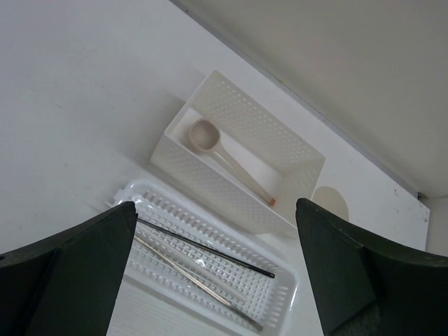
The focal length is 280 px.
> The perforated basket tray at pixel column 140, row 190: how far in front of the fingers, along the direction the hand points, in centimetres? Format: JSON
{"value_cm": 12.5}
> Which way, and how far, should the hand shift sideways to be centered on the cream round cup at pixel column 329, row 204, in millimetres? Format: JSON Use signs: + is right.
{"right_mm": 164}
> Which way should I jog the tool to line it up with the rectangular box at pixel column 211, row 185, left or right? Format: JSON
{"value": "left"}
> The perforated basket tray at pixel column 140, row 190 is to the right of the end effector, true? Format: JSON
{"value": false}
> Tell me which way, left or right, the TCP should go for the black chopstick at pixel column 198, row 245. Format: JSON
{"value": "left"}
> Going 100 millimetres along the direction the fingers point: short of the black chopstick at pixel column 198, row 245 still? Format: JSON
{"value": false}
